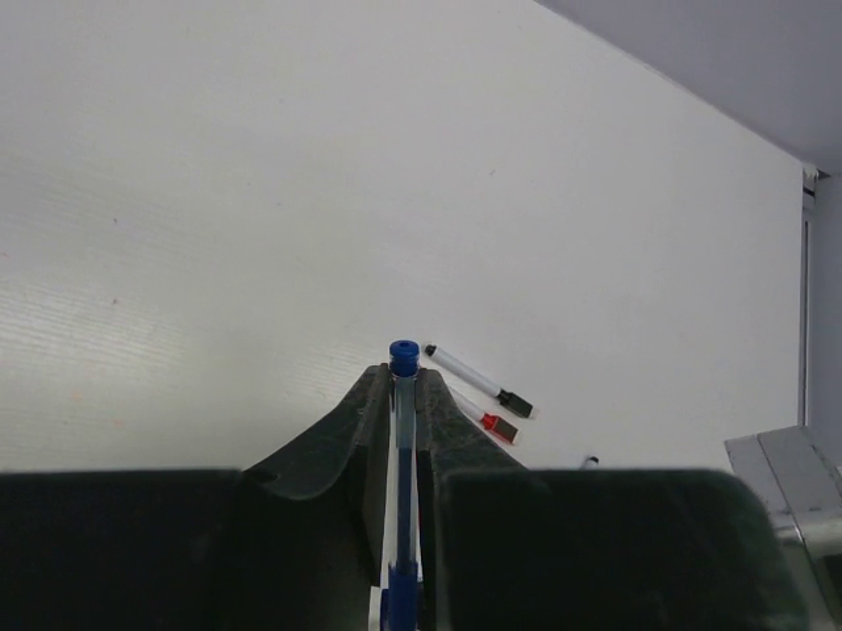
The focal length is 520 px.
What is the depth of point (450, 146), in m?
0.437
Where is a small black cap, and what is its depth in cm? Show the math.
Position in the image: (519, 406)
Edge pixels: (499, 394), (531, 413)
Span in the image = sqrt((531 - 499)^2 + (413 - 394)^2) = 37 px
Real span: about 3.2 cm
Distance from the camera = focal length * real span / span in the image = 520 * 3.2 / 37 = 45.0 cm
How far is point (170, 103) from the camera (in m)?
0.345
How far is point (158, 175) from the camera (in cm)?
33.6
